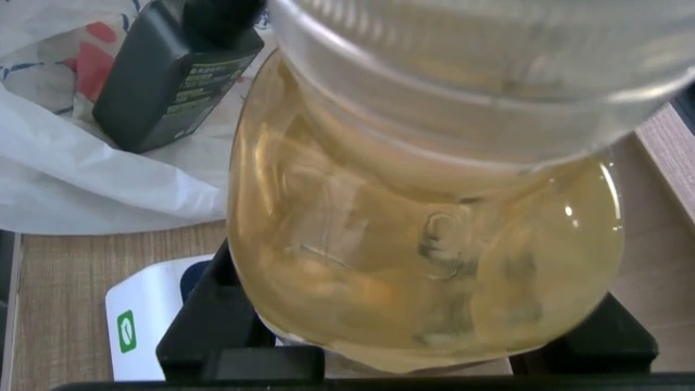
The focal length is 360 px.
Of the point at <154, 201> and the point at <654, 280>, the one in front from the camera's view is the point at <154, 201>.
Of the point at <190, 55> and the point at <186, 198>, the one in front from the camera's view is the point at <190, 55>.
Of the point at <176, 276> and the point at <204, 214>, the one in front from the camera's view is the point at <176, 276>.
